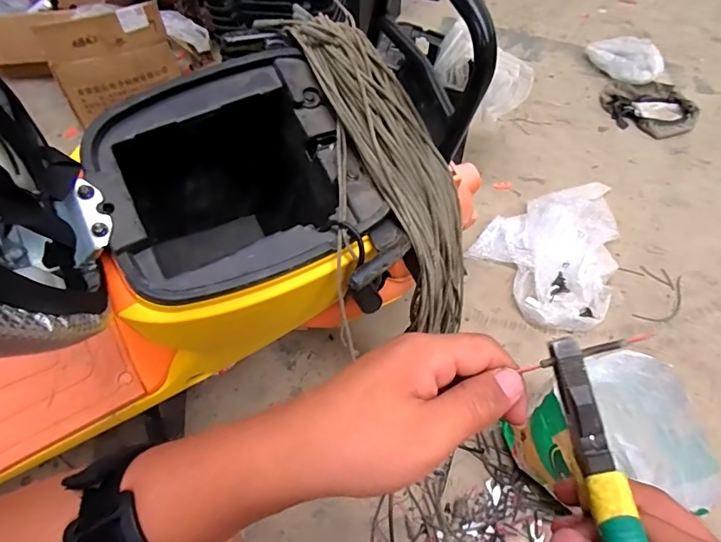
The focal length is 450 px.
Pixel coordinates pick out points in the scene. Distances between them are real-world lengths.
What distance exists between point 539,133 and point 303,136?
1.231 m

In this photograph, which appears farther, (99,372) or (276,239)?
(99,372)

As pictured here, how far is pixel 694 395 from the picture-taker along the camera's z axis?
2.979 ft

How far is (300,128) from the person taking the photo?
51.4 cm

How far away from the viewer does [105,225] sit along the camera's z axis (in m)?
0.418

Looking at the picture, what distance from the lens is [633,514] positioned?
8.18 inches

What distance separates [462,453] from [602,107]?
1340 millimetres

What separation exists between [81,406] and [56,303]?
0.422m

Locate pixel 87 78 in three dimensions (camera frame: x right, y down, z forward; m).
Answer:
(-0.811, -0.572, 1.347)

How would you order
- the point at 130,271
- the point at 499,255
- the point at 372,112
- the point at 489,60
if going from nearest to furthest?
1. the point at 489,60
2. the point at 130,271
3. the point at 372,112
4. the point at 499,255

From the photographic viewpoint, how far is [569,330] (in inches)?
39.24

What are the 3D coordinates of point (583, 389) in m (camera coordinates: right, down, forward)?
(0.108, 0.057, 0.218)

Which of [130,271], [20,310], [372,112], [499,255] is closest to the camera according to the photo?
[20,310]

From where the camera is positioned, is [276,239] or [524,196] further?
[524,196]

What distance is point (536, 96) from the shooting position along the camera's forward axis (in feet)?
5.414

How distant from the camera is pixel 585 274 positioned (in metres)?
1.064

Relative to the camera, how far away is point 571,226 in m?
1.154

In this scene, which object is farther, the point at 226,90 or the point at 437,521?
the point at 437,521

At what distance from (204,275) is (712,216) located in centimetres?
138.2

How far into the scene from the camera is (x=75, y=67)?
4.292 ft

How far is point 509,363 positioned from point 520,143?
54.95 inches

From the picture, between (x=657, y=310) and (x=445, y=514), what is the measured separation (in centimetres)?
69.4

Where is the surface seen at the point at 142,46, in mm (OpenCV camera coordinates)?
(-657, -674, 1361)
